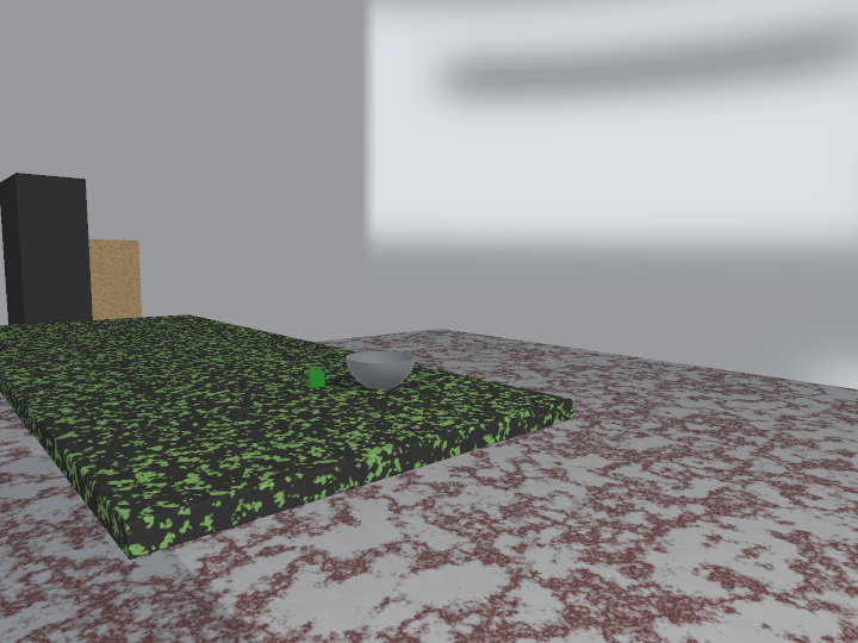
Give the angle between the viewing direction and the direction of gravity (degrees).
84°
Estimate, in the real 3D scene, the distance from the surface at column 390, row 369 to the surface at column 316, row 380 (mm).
121 mm
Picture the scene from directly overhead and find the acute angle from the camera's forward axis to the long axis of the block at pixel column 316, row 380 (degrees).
16°
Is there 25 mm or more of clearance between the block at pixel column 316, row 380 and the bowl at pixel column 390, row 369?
yes
